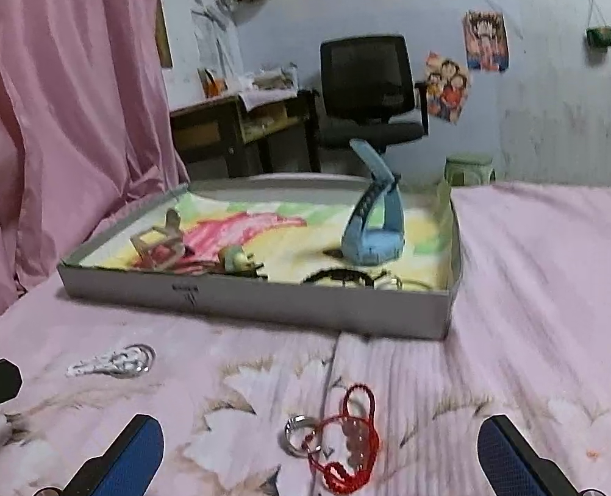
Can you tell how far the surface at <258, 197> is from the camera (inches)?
Around 19.2 inches
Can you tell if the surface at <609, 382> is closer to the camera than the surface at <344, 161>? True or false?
True
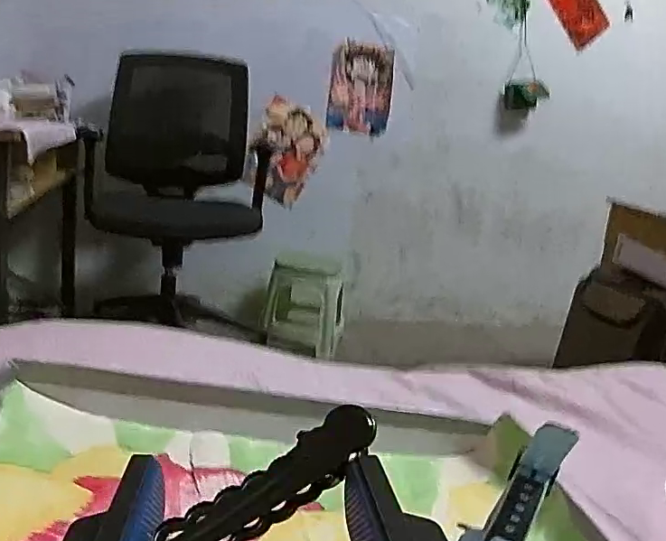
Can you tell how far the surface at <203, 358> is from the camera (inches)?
Around 18.4 inches
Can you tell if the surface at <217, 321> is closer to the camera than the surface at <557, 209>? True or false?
True
